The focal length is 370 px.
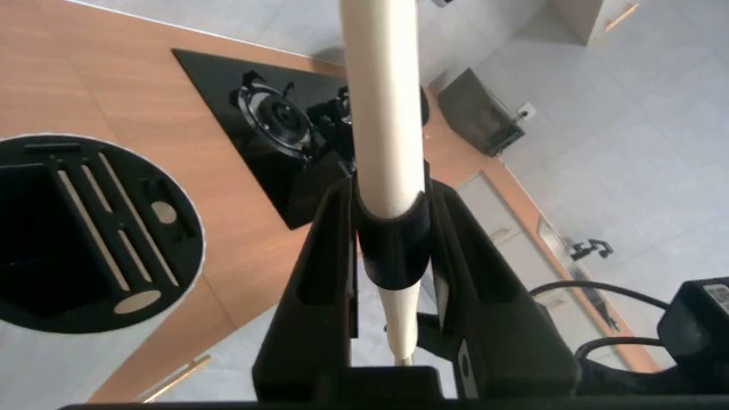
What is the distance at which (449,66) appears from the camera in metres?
1.734

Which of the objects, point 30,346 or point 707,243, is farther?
point 707,243

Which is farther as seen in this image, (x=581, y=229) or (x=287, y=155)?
(x=581, y=229)

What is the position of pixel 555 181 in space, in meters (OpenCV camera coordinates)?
(0.939, -0.143, 1.844)

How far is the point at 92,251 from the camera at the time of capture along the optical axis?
0.220 meters

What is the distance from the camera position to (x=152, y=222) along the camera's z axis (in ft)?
0.835

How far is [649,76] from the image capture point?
1558 millimetres

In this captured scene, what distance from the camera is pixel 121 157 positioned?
261 mm

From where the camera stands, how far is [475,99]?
1798 millimetres

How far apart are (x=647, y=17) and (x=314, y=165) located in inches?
62.55

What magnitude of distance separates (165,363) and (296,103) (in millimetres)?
667

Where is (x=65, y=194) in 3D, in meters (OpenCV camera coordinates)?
(-0.181, -0.010, 0.224)

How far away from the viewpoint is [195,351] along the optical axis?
0.433 meters

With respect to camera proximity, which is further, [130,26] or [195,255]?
[130,26]

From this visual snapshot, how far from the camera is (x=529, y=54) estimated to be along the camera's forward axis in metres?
1.766

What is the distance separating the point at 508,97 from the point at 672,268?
106.5cm

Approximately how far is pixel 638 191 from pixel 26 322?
204.2cm

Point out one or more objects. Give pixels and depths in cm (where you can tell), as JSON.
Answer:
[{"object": "black gas hob", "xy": [273, 115], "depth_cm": 78.3}, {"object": "handle", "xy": [382, 115]}]
